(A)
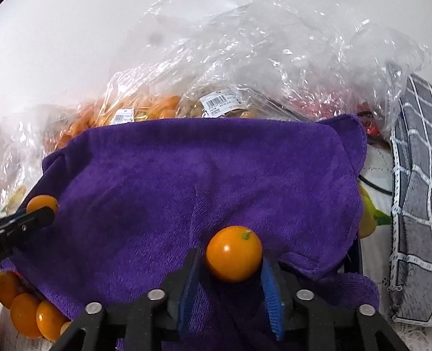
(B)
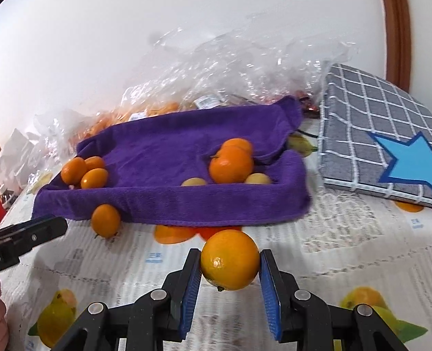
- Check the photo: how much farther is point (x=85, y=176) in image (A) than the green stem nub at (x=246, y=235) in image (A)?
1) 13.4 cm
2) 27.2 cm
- 1
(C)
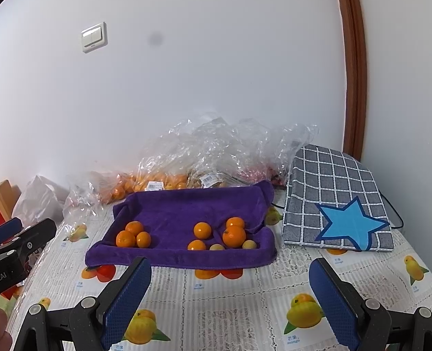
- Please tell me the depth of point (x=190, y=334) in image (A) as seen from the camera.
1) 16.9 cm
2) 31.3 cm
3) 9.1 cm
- 3
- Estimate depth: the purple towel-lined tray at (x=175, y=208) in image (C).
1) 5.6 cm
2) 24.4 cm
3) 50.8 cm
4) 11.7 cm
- 3
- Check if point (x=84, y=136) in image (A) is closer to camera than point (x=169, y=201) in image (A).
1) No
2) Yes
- 1
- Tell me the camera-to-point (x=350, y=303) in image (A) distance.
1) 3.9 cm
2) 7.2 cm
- 2
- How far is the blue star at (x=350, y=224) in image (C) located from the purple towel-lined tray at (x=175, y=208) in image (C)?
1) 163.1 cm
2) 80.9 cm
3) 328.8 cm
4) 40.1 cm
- 4
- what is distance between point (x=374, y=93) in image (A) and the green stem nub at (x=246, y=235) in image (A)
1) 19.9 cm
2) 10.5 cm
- 1
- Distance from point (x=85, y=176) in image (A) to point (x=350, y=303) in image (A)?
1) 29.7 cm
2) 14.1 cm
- 1
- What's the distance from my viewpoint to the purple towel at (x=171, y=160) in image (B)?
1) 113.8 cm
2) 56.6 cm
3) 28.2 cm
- 3
